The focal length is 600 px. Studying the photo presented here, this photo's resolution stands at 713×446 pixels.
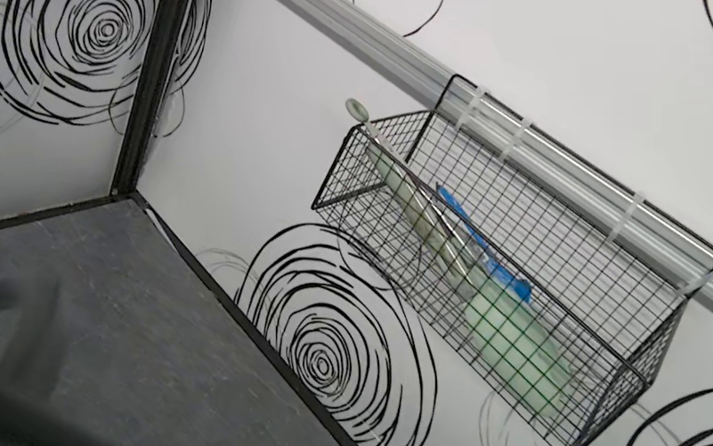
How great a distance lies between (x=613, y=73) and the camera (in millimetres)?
549

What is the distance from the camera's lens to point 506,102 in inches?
23.98

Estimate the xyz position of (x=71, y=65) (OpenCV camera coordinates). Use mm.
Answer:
(-394, -202, 758)

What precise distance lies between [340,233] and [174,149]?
33.1 centimetres

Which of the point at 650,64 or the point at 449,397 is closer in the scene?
the point at 650,64

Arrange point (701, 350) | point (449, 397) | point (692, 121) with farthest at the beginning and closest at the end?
1. point (449, 397)
2. point (701, 350)
3. point (692, 121)

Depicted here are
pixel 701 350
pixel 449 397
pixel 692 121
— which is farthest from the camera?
pixel 449 397

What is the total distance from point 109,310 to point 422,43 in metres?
0.487

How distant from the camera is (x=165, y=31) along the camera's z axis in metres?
0.831

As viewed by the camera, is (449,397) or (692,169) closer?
(692,169)

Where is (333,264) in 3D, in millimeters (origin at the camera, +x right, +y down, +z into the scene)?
(-37, 49, 787)

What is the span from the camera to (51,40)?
713mm

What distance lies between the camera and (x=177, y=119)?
90.4 centimetres

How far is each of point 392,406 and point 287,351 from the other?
165mm

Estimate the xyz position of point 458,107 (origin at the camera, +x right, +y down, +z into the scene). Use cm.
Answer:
(9.5, -10.7, 59.5)

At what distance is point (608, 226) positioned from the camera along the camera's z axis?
547 millimetres

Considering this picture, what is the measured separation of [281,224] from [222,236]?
0.383ft

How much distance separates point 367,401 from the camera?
791 millimetres

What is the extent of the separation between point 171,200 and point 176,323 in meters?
0.239

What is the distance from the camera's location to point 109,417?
0.630 meters

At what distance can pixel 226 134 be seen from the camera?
85.0 cm

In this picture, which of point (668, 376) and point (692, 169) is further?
point (668, 376)

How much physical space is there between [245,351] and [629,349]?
1.471 ft
